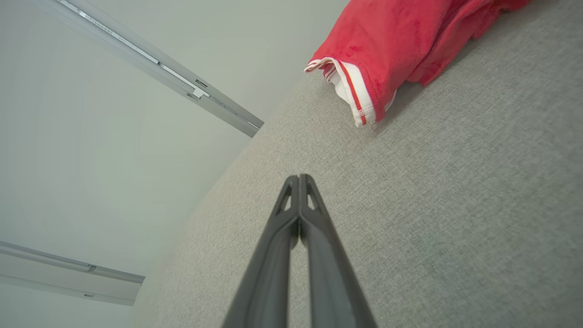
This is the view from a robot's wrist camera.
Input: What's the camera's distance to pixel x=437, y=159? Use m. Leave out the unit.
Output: 0.147
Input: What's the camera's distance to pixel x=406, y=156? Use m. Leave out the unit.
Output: 0.164
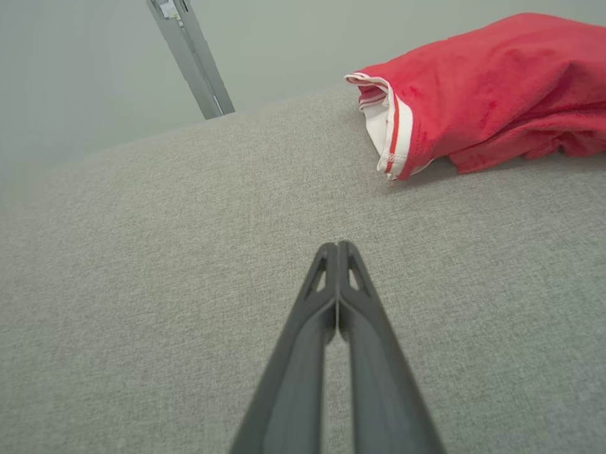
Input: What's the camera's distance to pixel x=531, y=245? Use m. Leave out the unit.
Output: 0.162
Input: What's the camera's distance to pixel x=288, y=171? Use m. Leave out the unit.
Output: 0.261
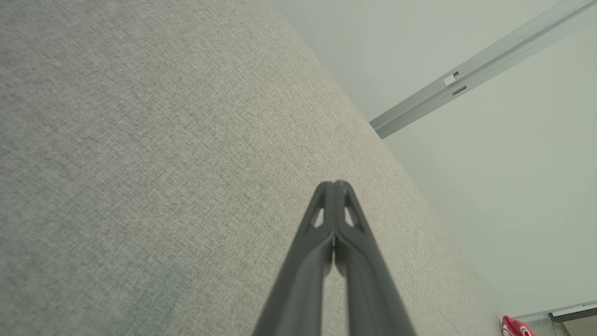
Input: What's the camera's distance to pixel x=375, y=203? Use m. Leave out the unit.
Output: 0.304
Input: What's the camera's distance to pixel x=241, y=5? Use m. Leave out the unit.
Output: 0.295
